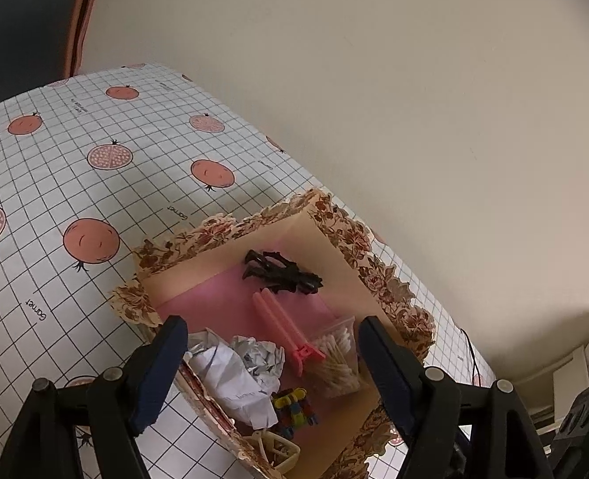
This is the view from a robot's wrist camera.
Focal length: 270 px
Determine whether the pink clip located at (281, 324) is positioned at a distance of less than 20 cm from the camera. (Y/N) N
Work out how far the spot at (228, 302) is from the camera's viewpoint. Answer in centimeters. Approximately 29.3 cm.
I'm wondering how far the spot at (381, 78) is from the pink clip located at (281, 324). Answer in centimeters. roughly 45.2 cm
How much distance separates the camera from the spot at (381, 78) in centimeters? About 42.4 cm from the camera.
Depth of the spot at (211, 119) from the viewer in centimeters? 49.3 cm.
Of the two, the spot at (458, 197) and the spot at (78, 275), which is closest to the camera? The nearer one is the spot at (78, 275).
